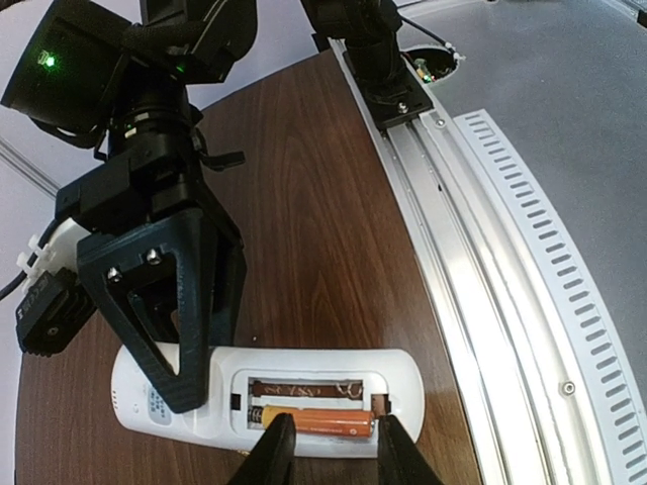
1. From the fingertips, how far forward (along the gripper axis) is the white remote control located at column 402, row 376? Give it in m. Number only.
0.030
2. gap between jaw tips and the orange battery located at column 324, row 419? Give it in m. Number only.
0.021
3. The gripper needs to line up with the white remote control located at column 402, row 376; what side-to-side move does that take? Give it in m. Number only. Positive means right.
+0.026
4. Is the metal rail located at column 445, row 202 located at the right of the gripper, in this picture?
yep
